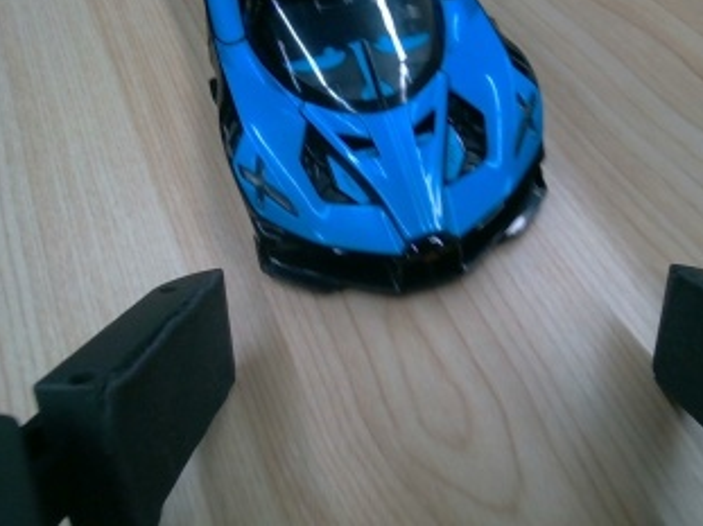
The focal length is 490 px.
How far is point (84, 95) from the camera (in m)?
0.136
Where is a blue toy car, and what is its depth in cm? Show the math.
Position in the image: (374, 86)
Edges: (222, 137), (541, 137)
Size in the image = 541 - 222 = 319 px
Real size ≈ 6.7 cm
Depth = focal length * real size / size in the image = 490 * 6.7 / 319 = 10.3 cm
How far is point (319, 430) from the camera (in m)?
0.095
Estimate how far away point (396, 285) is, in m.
0.102
